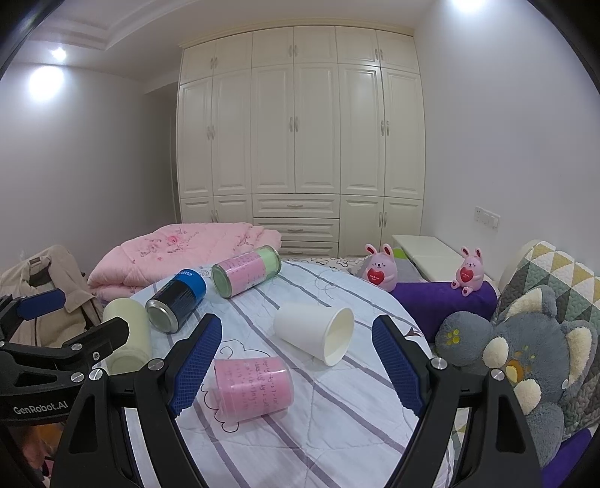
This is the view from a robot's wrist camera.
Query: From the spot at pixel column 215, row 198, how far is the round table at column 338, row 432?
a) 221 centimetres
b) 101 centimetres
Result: a
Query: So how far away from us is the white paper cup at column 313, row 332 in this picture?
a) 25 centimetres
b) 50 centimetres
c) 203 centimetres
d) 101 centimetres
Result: a
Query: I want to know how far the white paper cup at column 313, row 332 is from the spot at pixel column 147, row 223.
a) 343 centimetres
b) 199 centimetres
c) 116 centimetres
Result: a
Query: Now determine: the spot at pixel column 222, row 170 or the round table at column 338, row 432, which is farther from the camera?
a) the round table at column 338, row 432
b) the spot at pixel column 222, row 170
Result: b
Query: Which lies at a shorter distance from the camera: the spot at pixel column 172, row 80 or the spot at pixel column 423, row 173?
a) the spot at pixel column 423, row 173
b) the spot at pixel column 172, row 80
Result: a
